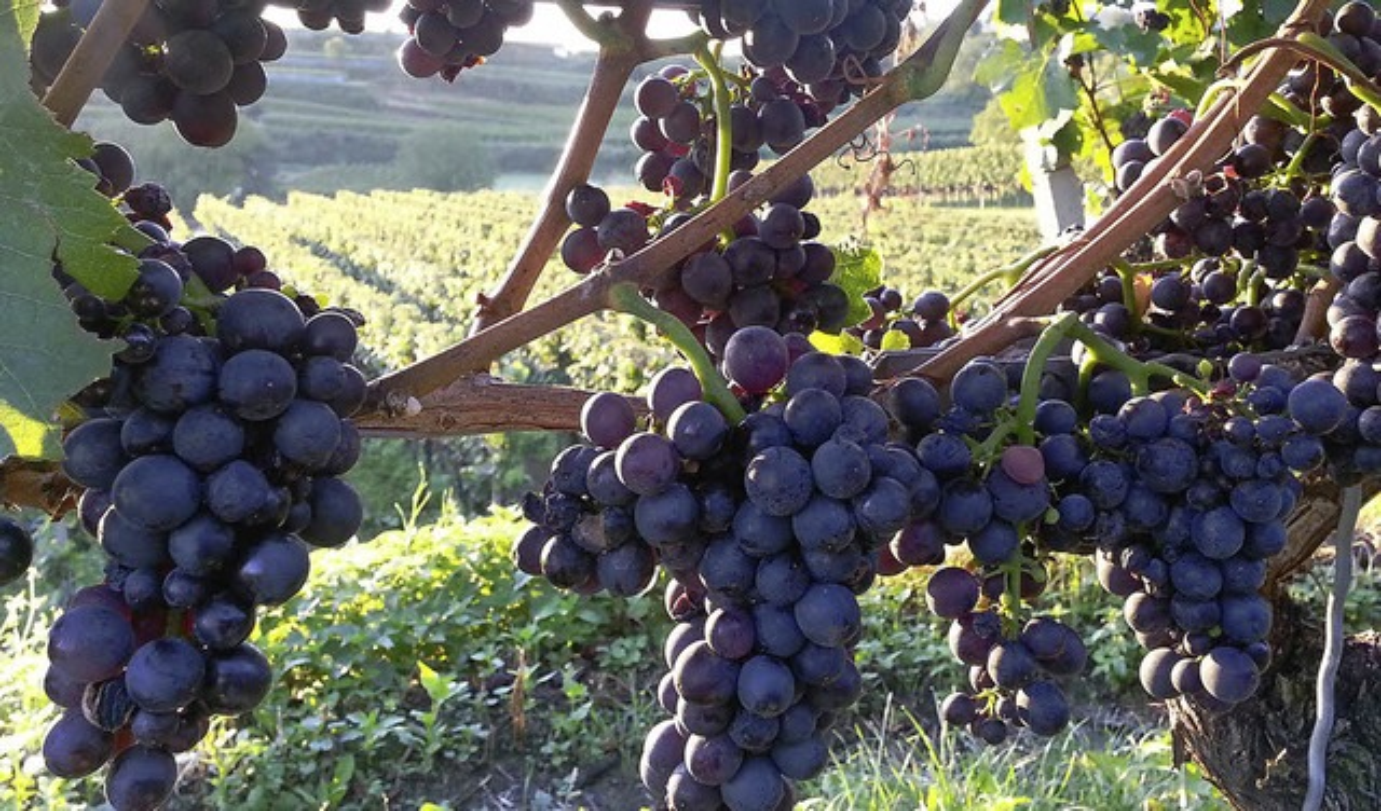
Measure the width of the grape bunch seen at (1192,520) from the image.
~9.2 centimeters
Let me know the length of the grape cluster seen at (997,548).
~14.0 centimeters
The length of the grape bunch seen at (1192,520) is what?
~14.2 centimeters
What gripper opening do I need for the vine branch seen at (482,410)?
~2.3 centimeters
How far into the scene is the grape cluster seen at (997,548), counting from the camera?
~74.0 centimeters
